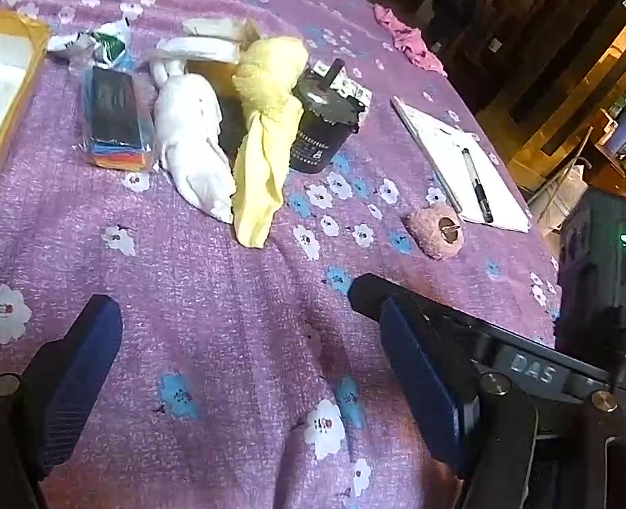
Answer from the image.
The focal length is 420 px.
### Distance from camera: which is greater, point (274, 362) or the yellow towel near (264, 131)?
The yellow towel near (264, 131).

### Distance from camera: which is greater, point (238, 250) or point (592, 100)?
Point (592, 100).

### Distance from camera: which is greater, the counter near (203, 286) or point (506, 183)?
Point (506, 183).

